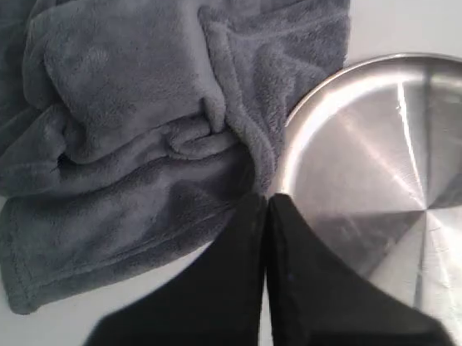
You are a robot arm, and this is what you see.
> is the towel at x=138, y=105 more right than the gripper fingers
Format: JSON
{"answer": false}
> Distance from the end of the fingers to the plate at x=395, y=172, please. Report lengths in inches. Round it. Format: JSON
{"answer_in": 9}
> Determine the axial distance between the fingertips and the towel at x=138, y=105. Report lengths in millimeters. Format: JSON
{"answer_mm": 163}
